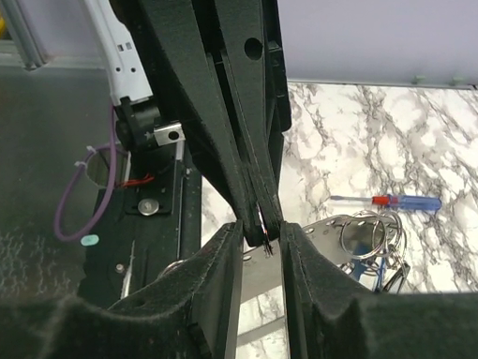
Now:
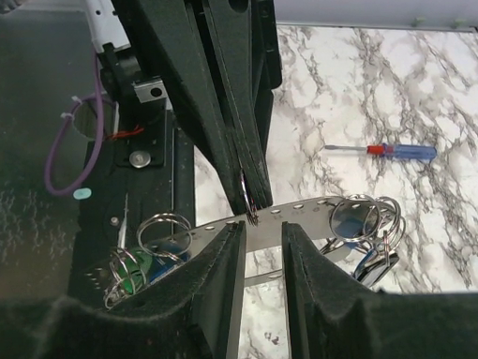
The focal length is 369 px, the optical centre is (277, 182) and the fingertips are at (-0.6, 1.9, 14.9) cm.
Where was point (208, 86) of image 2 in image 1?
[225, 125]
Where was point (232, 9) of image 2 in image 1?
[248, 57]
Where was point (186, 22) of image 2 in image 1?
[206, 68]
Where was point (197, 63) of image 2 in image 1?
[215, 104]
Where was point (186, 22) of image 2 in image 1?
[207, 69]
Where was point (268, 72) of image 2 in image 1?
[279, 116]
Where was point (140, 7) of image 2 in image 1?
[165, 57]
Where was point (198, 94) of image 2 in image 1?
[216, 132]
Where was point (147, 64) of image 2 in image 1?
[166, 109]
